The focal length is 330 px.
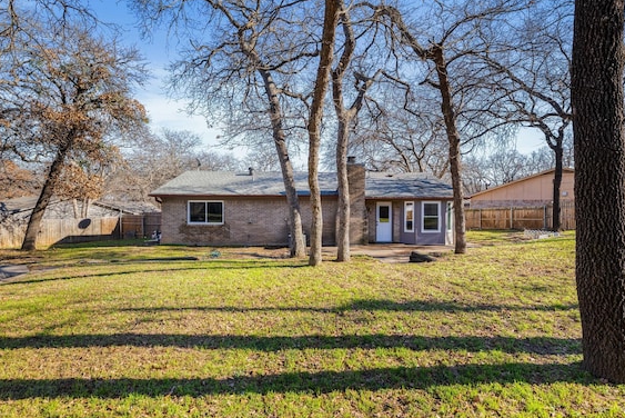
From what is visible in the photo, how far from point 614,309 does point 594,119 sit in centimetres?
183

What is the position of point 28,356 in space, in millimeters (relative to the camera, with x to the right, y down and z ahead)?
(-3362, 1739, 3923)

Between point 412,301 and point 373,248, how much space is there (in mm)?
8451

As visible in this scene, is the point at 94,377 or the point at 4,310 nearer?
the point at 94,377

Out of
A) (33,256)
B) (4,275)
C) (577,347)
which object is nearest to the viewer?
(577,347)

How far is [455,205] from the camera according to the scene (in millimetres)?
11137

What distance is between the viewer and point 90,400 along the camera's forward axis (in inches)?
123

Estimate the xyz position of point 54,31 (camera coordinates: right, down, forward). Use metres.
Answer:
(-3.97, -2.73, 5.15)

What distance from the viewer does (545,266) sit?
782cm

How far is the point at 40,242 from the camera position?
54.9 feet

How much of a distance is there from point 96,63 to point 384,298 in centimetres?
1399

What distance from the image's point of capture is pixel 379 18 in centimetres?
846

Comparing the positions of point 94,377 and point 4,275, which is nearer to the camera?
point 94,377

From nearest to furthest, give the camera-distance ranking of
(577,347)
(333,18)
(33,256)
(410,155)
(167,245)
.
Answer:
(577,347) < (333,18) < (33,256) < (167,245) < (410,155)

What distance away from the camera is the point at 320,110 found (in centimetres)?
858

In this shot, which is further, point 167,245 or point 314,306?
point 167,245

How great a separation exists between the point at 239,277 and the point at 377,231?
33.2ft

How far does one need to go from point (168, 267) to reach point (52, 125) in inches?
294

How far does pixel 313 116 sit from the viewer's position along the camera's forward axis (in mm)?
8591

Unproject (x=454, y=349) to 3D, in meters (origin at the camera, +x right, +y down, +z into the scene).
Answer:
(1.72, 1.70, 4.04)

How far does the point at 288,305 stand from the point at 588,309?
396 centimetres

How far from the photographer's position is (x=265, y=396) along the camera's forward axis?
322 centimetres

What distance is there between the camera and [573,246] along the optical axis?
9790mm
